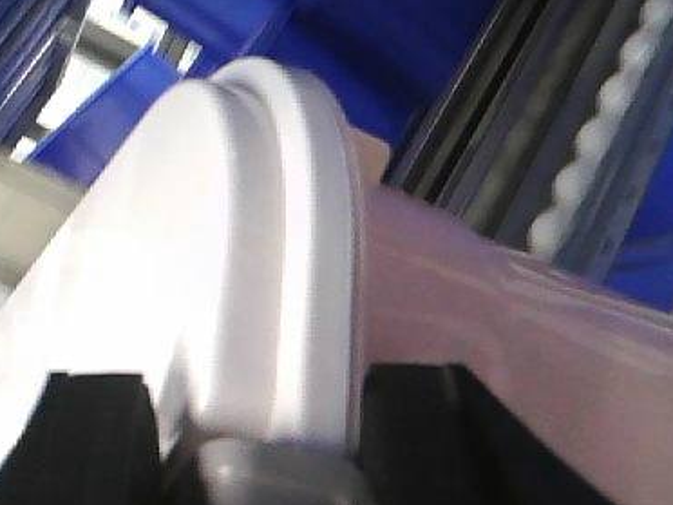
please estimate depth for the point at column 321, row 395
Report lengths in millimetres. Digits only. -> 106
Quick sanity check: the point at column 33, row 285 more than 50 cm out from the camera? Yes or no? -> No
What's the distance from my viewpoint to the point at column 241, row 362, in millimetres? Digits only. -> 109
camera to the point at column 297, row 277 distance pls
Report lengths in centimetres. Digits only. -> 11.6
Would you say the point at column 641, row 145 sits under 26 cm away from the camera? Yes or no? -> No
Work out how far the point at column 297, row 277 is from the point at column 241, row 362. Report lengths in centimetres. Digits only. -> 1.4
